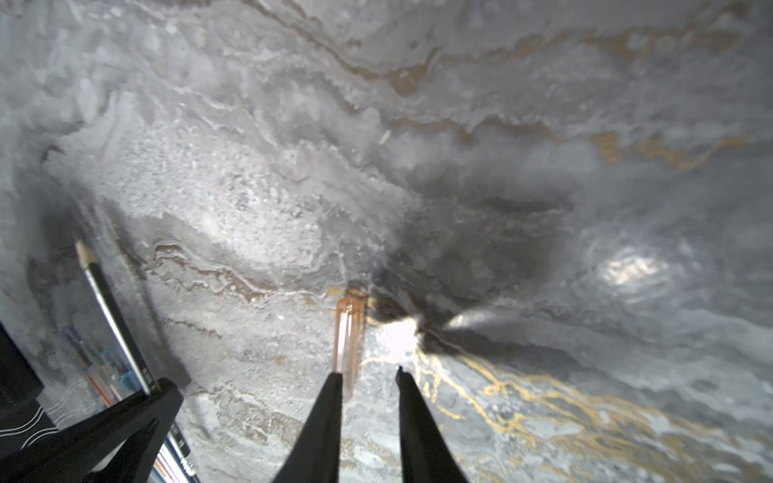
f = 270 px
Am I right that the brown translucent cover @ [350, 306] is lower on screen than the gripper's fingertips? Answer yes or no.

No

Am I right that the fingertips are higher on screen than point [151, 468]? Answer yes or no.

Yes

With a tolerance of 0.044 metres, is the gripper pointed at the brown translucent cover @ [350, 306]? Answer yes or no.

Yes

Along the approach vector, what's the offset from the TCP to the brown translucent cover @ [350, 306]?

About 24 millimetres

